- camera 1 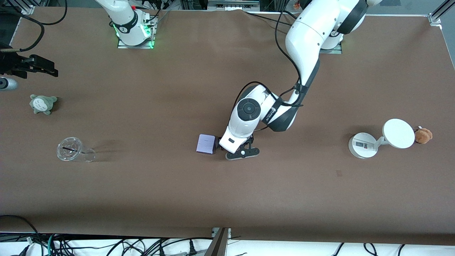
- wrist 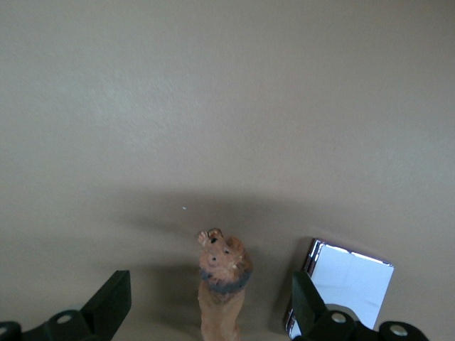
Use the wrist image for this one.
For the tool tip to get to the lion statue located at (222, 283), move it 6 millimeters to the right, 1 millimeter down and 6 millimeters back.
